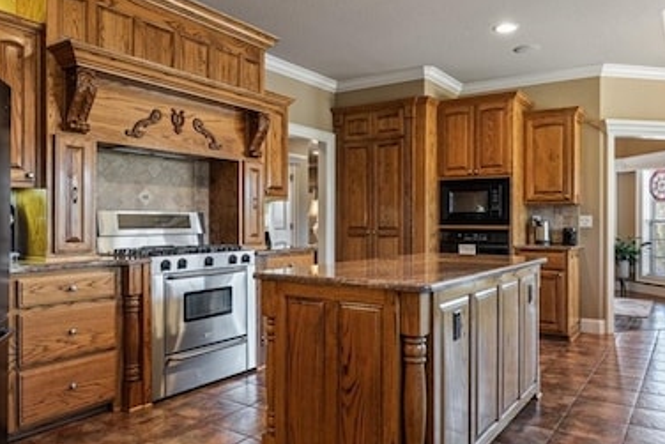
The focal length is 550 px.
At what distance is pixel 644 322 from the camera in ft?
19.1

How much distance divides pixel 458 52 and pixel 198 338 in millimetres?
3361

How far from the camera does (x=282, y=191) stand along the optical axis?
4.81m

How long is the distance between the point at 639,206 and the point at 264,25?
21.6 feet

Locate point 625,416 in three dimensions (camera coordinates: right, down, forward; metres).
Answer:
(1.66, 1.11, 3.04)

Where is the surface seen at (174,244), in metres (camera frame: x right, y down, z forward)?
(-1.17, 0.17, 4.08)

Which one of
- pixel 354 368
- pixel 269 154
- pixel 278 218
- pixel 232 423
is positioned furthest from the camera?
pixel 278 218

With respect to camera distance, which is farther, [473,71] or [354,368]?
[473,71]

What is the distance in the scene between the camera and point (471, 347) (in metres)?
2.34

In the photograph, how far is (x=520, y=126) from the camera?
17.6 feet

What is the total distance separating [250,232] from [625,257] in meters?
6.35

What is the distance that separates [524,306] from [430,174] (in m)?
2.63

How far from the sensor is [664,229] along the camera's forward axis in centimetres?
780

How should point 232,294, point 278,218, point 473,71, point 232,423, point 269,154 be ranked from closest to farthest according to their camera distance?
point 232,423
point 232,294
point 269,154
point 473,71
point 278,218

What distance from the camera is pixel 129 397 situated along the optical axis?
3.21 m

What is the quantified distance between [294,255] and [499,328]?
2061mm

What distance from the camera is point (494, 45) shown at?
4739 mm

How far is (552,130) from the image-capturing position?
529 centimetres

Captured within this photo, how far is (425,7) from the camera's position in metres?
3.94

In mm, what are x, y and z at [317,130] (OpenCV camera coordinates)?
(-155, -970, 5793)

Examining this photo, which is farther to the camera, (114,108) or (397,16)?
(397,16)

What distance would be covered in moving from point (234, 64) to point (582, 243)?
12.4 feet

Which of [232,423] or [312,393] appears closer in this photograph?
[312,393]
